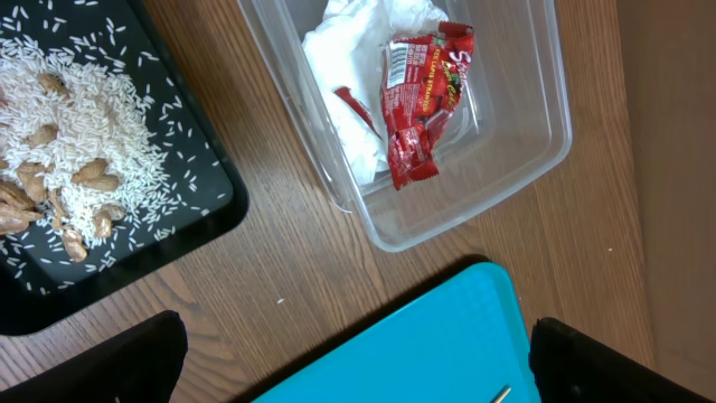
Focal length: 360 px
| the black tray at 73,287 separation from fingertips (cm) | 28.4 |
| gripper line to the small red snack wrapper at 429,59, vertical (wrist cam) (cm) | 4.9 up |
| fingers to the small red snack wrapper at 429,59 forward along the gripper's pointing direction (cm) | 21.6 |
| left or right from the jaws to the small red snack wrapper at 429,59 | right |
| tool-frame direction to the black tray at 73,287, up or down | down |
